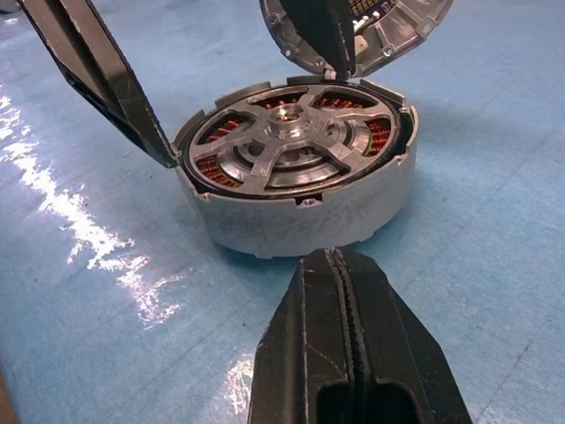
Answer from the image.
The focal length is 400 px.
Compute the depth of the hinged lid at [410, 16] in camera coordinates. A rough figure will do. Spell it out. seven inches
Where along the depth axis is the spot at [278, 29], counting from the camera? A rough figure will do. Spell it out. eight inches
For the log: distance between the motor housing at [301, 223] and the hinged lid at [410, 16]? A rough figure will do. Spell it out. four inches
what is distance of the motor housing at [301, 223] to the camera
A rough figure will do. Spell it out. five inches
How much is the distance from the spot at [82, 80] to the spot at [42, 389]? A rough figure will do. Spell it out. four inches
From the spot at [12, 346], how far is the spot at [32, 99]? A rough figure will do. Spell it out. ten inches
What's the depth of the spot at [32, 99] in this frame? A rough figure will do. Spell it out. thirteen inches
